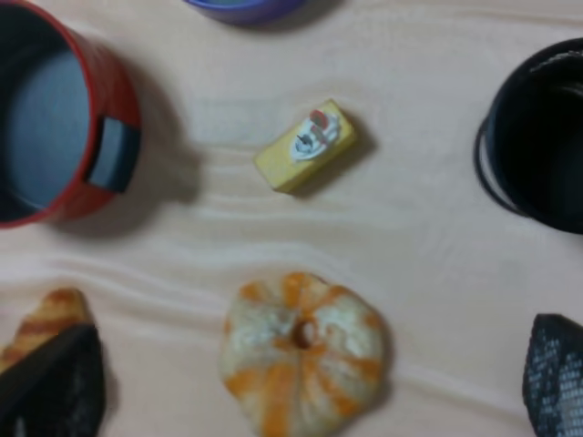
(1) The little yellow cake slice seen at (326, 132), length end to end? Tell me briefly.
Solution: The maximum extent of the little yellow cake slice seen at (326, 132) is roughly 63mm.
